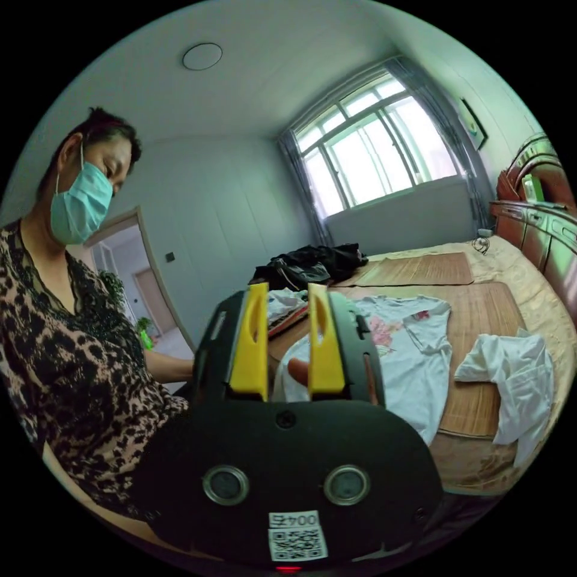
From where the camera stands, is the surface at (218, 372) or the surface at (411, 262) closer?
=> The surface at (218, 372)
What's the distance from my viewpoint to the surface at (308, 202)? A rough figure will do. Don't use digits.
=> Three hundred five centimetres
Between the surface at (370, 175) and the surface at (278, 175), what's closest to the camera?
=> The surface at (370, 175)
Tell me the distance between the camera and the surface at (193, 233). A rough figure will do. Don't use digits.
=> Two hundred nine centimetres
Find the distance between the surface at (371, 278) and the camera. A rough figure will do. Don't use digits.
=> One hundred fourteen centimetres
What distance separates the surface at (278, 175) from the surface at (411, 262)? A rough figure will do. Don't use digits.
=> Two hundred ninety-two centimetres
